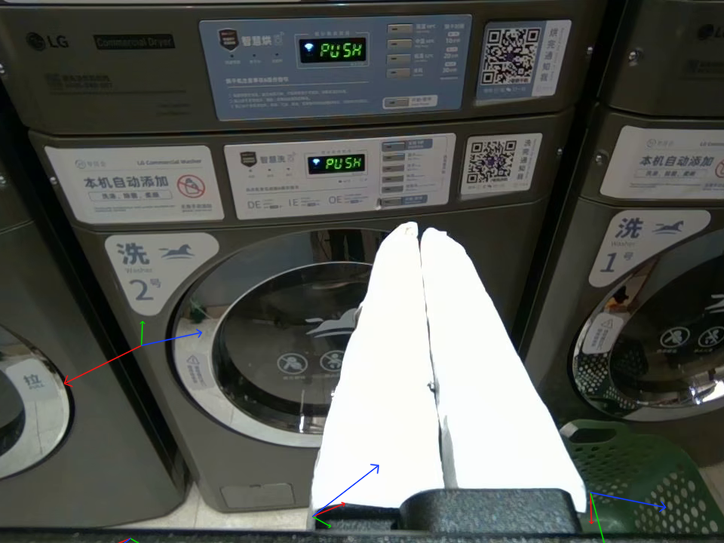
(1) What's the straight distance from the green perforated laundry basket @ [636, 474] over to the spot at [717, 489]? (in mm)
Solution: ~331mm
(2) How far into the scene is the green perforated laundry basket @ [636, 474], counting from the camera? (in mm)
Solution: ~1073mm
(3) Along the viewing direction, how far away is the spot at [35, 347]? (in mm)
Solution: ~769mm
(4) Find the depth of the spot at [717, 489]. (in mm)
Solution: ~1210mm
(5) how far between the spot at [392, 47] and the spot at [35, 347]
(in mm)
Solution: ~688mm
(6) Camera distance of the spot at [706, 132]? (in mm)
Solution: ~611mm
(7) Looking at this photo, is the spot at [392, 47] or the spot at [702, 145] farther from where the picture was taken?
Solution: the spot at [702, 145]
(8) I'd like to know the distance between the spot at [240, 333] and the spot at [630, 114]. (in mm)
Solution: ~635mm
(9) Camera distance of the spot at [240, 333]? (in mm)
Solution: ~797mm
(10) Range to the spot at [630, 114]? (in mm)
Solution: ~610mm
